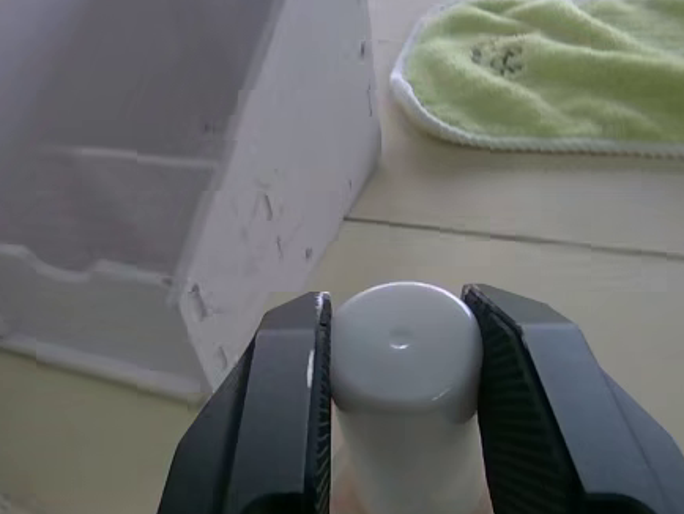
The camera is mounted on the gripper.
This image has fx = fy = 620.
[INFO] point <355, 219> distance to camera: 32 centimetres
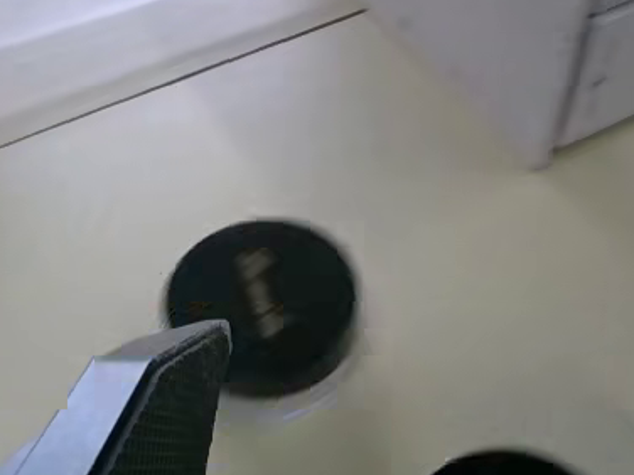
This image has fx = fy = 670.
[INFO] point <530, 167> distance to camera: 23 centimetres
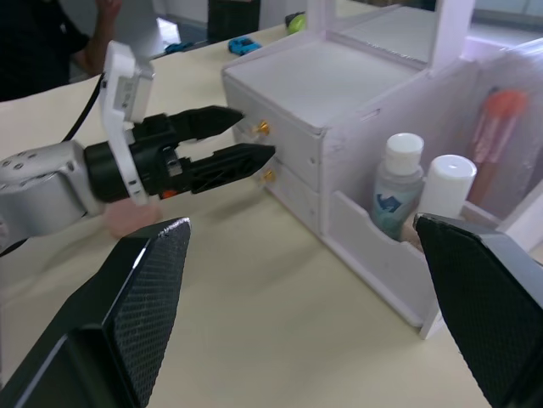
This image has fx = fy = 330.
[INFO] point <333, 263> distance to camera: 29 centimetres
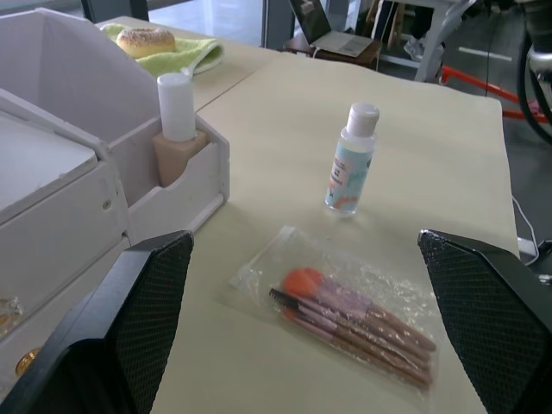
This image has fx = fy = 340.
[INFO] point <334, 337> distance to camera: 23 centimetres
